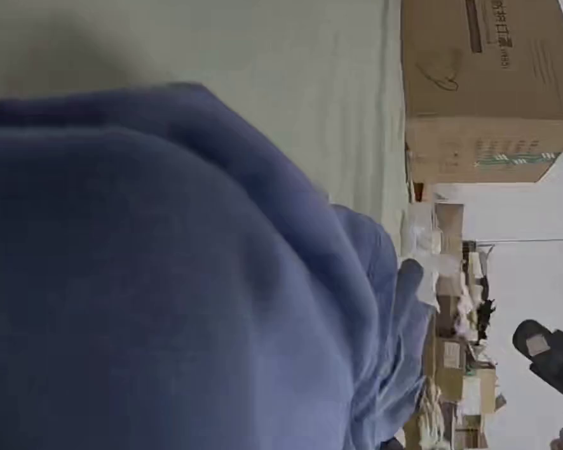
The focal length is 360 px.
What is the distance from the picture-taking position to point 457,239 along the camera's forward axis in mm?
1741

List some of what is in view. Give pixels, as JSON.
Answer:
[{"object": "blue cloth", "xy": [152, 340]}]

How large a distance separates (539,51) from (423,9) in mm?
351

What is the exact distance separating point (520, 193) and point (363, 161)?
3031 millimetres

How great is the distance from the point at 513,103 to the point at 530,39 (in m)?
0.231

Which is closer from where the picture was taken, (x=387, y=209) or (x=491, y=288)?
(x=387, y=209)

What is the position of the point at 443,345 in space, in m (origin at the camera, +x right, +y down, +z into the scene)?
(0.746, 0.587, 1.536)

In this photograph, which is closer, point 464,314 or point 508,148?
point 508,148

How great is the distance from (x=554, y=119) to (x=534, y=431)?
330.7cm

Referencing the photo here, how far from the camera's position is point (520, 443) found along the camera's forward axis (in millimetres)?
2479

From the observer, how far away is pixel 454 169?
1085 mm

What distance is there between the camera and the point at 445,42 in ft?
2.700

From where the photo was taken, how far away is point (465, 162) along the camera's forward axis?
1.011 m

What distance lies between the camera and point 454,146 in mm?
920

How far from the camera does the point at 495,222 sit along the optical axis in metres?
2.744

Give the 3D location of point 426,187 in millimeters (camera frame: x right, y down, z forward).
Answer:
(556, -151, 1322)

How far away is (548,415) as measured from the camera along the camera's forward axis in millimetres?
2410
